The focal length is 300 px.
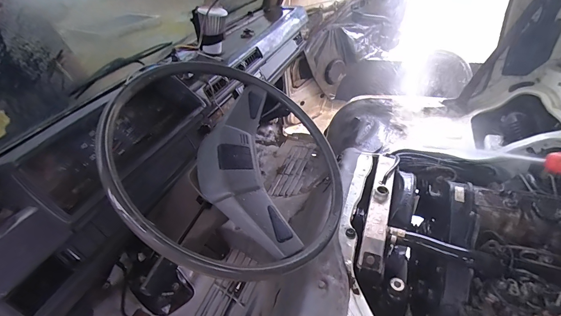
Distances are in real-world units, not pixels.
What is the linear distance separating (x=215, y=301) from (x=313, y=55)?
4.290 feet

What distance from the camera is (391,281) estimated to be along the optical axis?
77.3cm

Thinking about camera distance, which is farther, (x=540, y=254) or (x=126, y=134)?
(x=540, y=254)

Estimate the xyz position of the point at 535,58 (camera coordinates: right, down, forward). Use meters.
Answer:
(0.990, -0.386, 1.162)

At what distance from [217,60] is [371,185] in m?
0.618

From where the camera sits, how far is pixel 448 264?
0.788 metres

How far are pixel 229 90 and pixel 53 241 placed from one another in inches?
21.12

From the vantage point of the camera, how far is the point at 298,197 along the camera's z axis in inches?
51.58

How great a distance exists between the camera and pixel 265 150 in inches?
64.74

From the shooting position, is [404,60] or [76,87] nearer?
[76,87]

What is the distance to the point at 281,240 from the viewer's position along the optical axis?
1.399 ft

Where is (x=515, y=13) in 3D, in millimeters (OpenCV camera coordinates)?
(849, -520, 1080)

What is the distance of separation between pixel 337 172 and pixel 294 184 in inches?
35.92

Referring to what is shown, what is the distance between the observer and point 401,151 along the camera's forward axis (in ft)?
4.010

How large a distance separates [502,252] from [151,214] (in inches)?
34.28

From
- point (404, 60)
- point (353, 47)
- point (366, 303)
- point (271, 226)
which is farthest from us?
point (404, 60)

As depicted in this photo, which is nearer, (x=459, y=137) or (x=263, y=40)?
(x=263, y=40)

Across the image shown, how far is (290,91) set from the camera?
1767 mm

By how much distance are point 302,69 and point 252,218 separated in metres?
1.402

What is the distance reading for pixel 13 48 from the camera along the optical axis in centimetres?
50.8

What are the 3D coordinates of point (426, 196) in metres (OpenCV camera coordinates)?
(0.528, 0.139, 1.081)

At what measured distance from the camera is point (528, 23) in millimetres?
1080

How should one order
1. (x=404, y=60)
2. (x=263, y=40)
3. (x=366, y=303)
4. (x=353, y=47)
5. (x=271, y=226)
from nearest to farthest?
(x=271, y=226) < (x=366, y=303) < (x=263, y=40) < (x=353, y=47) < (x=404, y=60)
